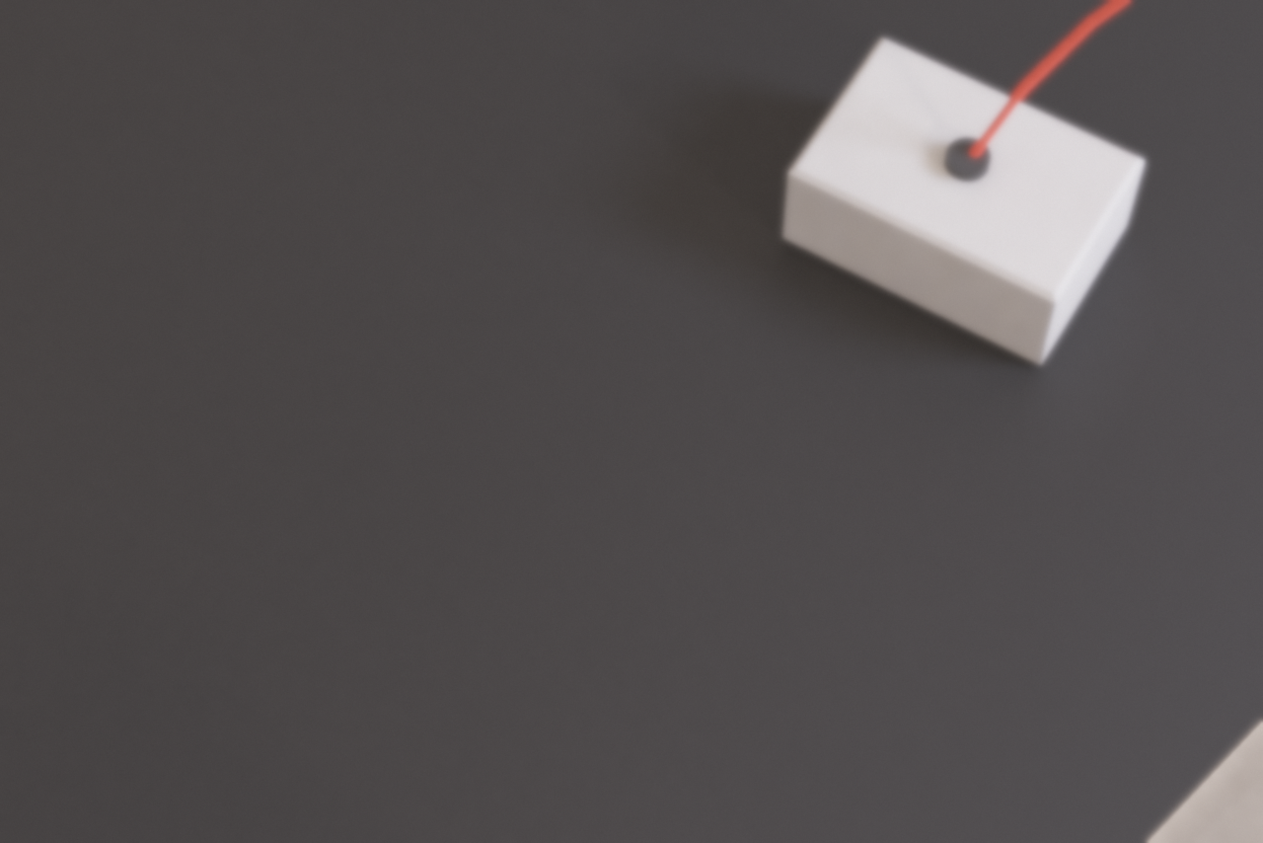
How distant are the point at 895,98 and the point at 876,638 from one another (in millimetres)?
193

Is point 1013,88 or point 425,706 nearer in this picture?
point 425,706

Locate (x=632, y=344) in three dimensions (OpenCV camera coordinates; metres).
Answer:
(0.001, -0.027, 0.936)

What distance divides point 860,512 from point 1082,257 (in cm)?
11.5

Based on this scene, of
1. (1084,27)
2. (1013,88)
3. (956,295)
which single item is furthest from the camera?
(1013,88)

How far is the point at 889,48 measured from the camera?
3.092 ft

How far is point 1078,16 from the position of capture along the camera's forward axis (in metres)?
1.00

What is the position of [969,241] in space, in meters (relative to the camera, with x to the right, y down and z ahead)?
(0.115, -0.061, 0.902)

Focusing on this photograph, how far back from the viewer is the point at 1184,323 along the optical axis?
93.8 centimetres

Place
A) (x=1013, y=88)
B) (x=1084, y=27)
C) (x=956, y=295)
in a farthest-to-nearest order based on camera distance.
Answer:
(x=1013, y=88) → (x=956, y=295) → (x=1084, y=27)

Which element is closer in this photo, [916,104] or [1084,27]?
[1084,27]

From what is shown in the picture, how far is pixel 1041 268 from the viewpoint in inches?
35.32

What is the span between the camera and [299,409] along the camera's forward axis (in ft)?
3.03

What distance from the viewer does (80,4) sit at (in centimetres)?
101.1

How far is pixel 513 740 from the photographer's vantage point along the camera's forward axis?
863mm

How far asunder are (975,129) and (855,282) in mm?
70

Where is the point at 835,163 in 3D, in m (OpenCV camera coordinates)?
(0.071, -0.090, 0.918)

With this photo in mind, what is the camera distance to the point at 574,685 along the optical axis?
872 mm

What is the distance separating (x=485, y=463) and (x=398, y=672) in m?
0.08

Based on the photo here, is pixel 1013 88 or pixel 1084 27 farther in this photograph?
pixel 1013 88

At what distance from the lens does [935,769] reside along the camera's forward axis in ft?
2.81

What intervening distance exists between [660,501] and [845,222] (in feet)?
0.39

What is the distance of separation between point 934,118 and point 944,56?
0.251ft
